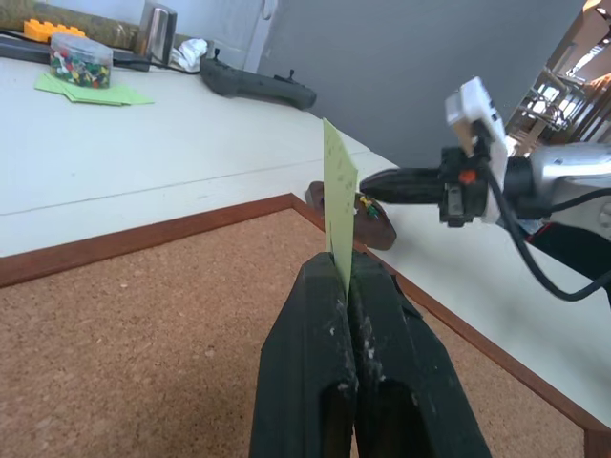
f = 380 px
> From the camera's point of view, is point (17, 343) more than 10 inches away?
no
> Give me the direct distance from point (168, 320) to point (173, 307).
0.9 centimetres
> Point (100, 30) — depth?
57.3 centimetres
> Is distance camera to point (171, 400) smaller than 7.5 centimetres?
no
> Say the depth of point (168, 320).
18.3 centimetres
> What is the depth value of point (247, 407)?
16.2 centimetres
